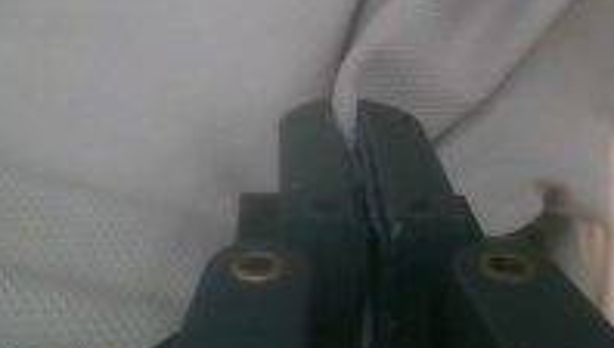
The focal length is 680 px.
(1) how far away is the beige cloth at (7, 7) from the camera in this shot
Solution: The depth is 0.108 meters.
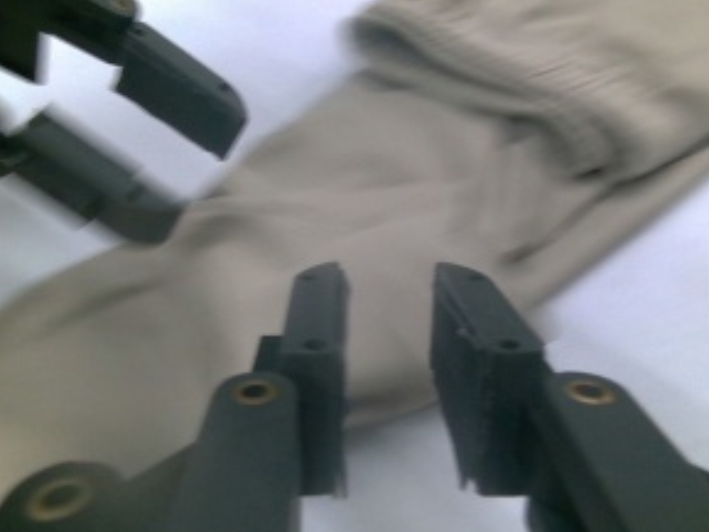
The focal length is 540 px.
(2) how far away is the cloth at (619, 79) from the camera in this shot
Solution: The depth is 0.201 meters.
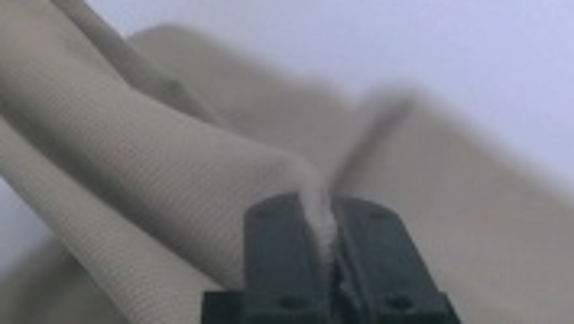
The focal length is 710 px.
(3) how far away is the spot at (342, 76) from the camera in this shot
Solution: The depth is 0.329 meters.
